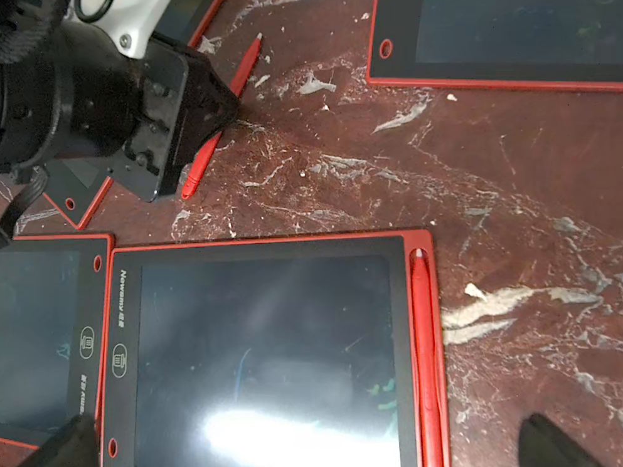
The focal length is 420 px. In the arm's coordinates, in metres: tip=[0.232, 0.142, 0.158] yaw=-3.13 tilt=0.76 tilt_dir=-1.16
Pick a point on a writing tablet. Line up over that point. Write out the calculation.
Writing tablet: pixel (266, 353)
Where the gripper would land: (399, 357)
Gap right in the picture ≈ -0.078 m
Gap up in the picture ≈ -0.001 m
Picture right, in the arm's axes = (cos(yaw), sin(yaw)) = (cos(-3.13), sin(-3.13)) = (-1.000, -0.012)
Picture up, in the arm's axes = (-sin(yaw), cos(yaw)) = (0.012, -1.000)
Move = gap right × picture right + gap up × picture up = -0.078 × (-1.000, -0.012) + (-0.001) × (0.012, -1.000) = (0.078, 0.002) m
Target = tip + move = (0.232, 0.142) + (0.078, 0.002) = (0.310, 0.144) m
Length of the move = √(0.078² + 0.002²) = 0.078 m
Lined up before the move (within 0.02 m)? 0.078 ≥ 0.02, so no
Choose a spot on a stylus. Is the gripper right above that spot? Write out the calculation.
Stylus: pixel (421, 281)
Where the gripper would land: (399, 357)
Gap right in the picture ≈ 0.013 m
Gap up in the picture ≈ 0.038 m
Picture right, in the arm's axes = (cos(yaw), sin(yaw)) = (cos(-3.13), sin(-3.13)) = (-1.000, -0.012)
Picture up, in the arm's axes = (-sin(yaw), cos(yaw)) = (0.012, -1.000)
Move = gap right × picture right + gap up × picture up = 0.013 × (-1.000, -0.012) + 0.038 × (0.012, -1.000) = (-0.013, -0.038) m
Target = tip + move = (0.232, 0.142) + (-0.013, -0.038) = (0.219, 0.104) m
Length of the move = √((-0.013)² + (-0.038)²) = 0.040 m
Lined up (within 0.02 m)? 0.040 ≥ 0.02, so no
